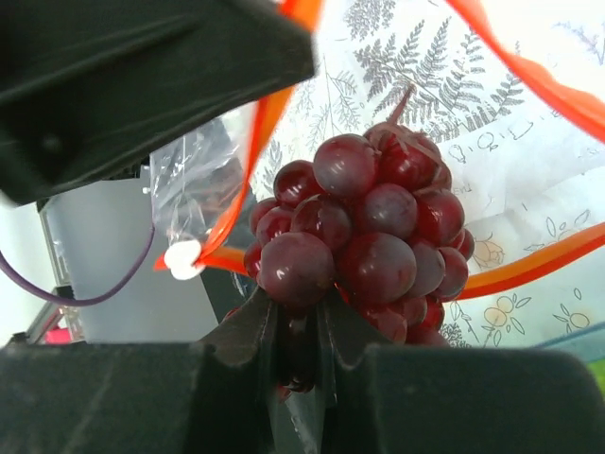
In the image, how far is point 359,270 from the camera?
0.350ft

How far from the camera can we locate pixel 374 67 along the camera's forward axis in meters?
0.268

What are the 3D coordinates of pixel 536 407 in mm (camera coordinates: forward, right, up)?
(30, 19, -15)

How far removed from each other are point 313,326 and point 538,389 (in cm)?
7.6

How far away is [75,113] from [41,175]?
0.059 feet

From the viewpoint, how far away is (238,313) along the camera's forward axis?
98mm

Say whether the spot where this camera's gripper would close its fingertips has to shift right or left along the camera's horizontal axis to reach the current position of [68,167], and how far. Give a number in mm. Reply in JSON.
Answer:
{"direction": "left", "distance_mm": 58}

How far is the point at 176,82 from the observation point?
3.78 inches

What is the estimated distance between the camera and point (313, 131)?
0.307m

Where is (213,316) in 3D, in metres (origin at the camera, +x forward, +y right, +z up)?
(0.409, -0.099, -0.094)

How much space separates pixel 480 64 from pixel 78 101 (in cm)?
22.2

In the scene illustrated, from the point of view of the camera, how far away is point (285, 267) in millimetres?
99

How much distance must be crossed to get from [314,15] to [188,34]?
36mm

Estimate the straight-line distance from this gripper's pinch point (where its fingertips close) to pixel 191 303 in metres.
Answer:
0.319

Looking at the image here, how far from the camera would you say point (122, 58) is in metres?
0.088

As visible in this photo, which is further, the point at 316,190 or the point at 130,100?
the point at 316,190

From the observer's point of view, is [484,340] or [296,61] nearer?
[296,61]

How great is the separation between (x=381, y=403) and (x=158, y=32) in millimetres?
91

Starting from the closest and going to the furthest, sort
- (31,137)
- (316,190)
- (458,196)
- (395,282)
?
(31,137) < (395,282) < (316,190) < (458,196)

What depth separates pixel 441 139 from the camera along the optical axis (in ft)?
0.791

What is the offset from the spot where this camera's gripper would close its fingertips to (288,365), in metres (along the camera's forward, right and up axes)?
(-0.045, -0.003, -0.019)

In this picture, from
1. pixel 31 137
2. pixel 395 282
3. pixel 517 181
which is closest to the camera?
pixel 31 137

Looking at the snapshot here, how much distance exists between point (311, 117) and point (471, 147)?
0.431 feet

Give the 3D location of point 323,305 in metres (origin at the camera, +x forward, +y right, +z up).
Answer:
(0.105, 0.006, -0.021)

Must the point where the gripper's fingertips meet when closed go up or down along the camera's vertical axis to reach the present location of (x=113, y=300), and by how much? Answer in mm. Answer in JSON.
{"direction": "down", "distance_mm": 88}

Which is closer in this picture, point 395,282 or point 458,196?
point 395,282

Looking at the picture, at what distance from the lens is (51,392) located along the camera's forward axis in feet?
0.102
